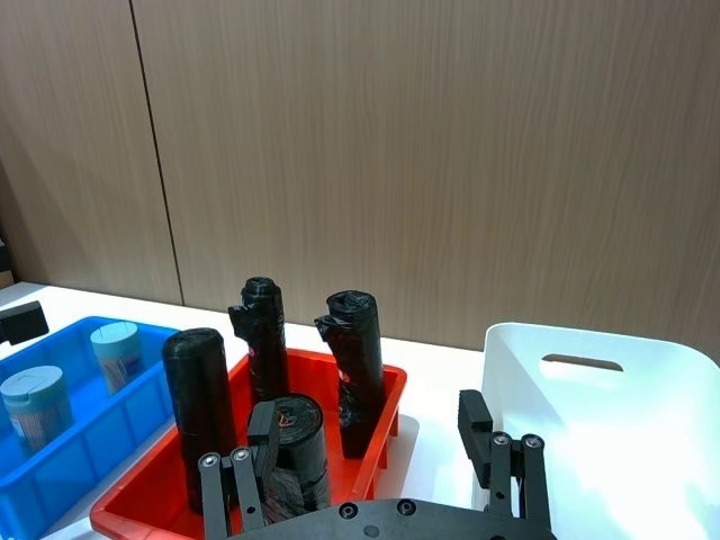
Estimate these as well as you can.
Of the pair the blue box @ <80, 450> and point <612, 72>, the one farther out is point <612, 72>.
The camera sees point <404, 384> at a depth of 43.6 cm.
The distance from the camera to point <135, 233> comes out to 73.2 cm.
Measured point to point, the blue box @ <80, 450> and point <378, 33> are 52.8 cm apart.
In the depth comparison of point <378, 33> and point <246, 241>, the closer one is point <378, 33>.
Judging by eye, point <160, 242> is 72.4 cm from the camera.
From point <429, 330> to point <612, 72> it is 38.0 cm.
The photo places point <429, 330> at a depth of 63.6 cm.
